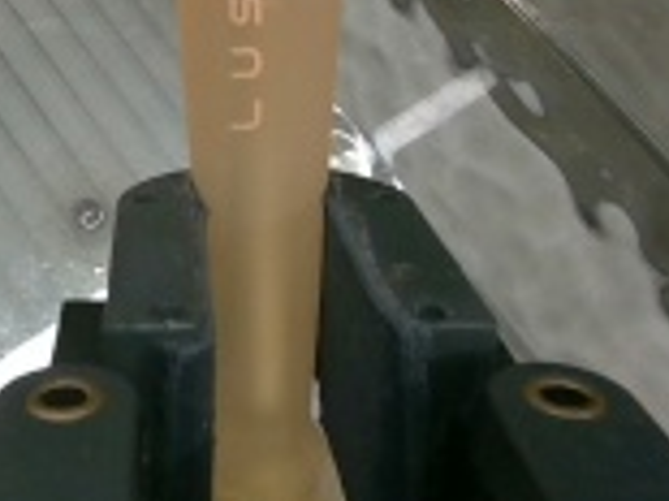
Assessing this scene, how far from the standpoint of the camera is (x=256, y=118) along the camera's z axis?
8.0 centimetres

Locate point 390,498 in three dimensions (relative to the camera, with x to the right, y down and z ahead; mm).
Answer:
(4, 19, 75)

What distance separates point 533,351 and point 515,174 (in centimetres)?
5.1

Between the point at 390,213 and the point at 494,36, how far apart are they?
119mm

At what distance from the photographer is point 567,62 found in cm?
18.6

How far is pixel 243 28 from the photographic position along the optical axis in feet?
0.26

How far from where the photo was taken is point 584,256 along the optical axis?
212 mm

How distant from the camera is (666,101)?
0.23m

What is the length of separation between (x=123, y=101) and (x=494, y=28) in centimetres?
9.7

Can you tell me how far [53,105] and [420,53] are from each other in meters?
0.09

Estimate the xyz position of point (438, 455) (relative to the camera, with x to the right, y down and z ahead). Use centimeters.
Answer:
(0.7, 1.5, 7.4)

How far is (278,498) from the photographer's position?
0.09 m

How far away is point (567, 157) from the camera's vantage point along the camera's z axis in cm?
20.0

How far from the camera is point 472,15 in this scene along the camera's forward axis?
0.20 metres

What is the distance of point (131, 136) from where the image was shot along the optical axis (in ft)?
0.77

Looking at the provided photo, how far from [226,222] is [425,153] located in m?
0.16

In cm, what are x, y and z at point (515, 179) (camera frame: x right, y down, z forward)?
(3.9, -1.6, 21.6)

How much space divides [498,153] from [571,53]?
34mm
